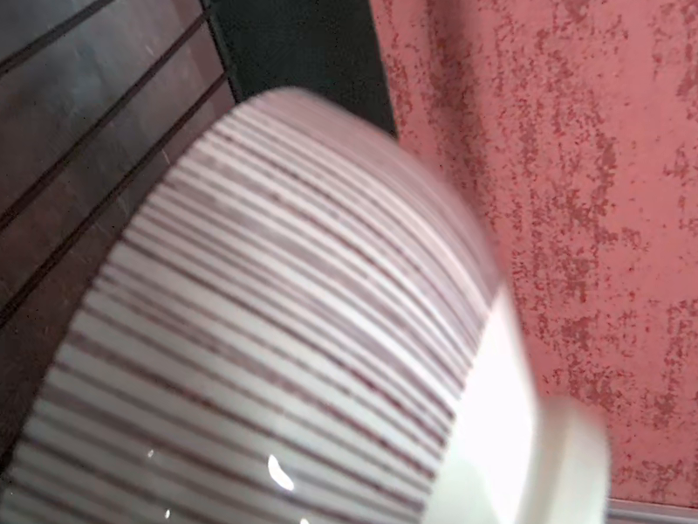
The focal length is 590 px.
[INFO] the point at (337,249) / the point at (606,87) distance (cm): 37.0
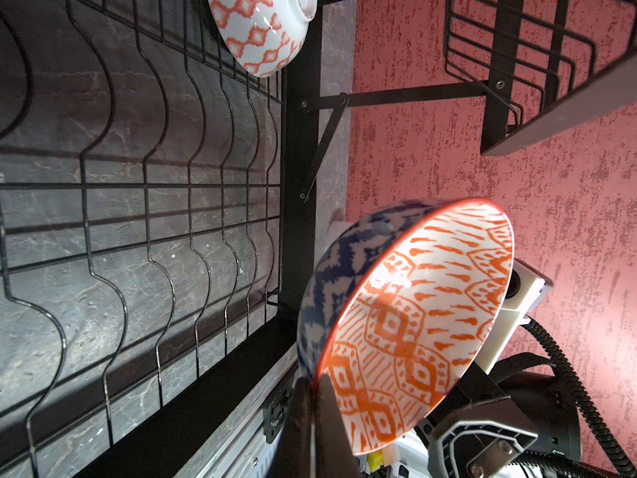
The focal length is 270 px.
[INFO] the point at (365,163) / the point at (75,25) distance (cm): 59.7
